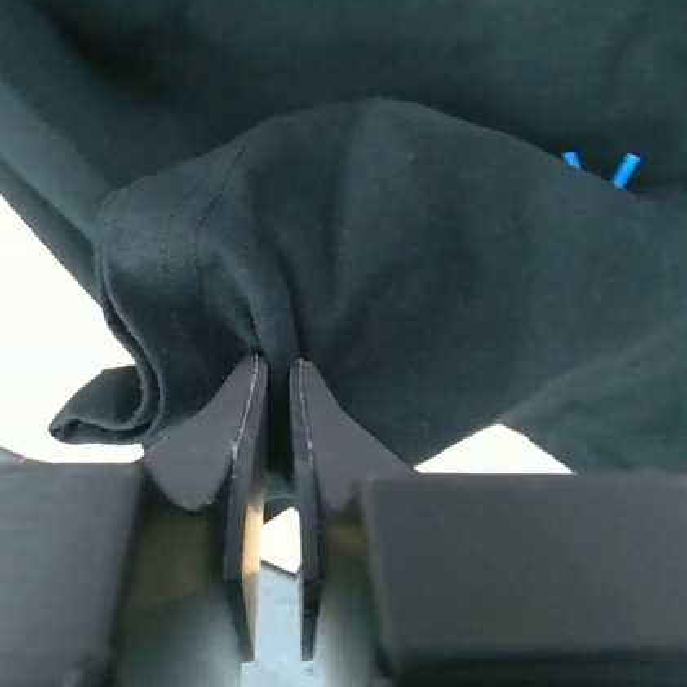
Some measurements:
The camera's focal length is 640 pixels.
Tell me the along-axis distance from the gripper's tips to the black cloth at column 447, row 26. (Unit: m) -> Around 0.142 metres.
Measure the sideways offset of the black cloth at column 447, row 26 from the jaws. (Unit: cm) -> 6.0 centimetres right.
